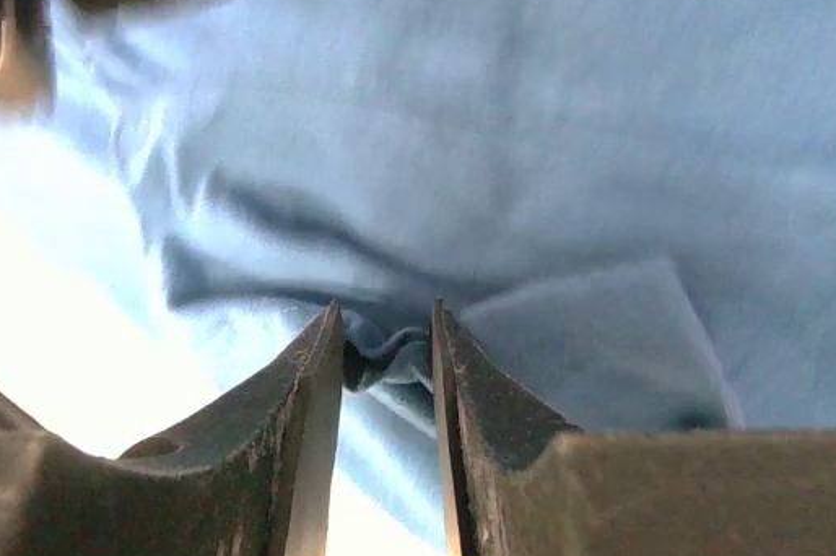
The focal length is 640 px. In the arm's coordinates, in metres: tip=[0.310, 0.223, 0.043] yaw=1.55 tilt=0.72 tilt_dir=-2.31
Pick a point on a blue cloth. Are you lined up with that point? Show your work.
Blue cloth: pixel (594, 96)
Going straight down, the gripper lands at: (435, 285)
Error right in the image ≈ 0.036 m
Error up in the image ≈ 0.052 m
Image right, in the arm's axes = (cos(yaw), sin(yaw)) = (cos(1.55), sin(1.55)) = (0.021, 1.000)
Image up, in the arm's axes = (-sin(yaw), cos(yaw)) = (-1.000, 0.021)
Move = error right · image right + error up · image up = 0.036 · (0.021, 1.000) + 0.052 · (-1.000, 0.021) = (-0.051, 0.037) m
Target = tip + move = (0.310, 0.223) + (-0.051, 0.037) = (0.259, 0.260) m
Distance to move = √((-0.051)² + 0.037²) = 0.063 m
Lined up (within 0.02 m)? 0.063 ≥ 0.02, so no
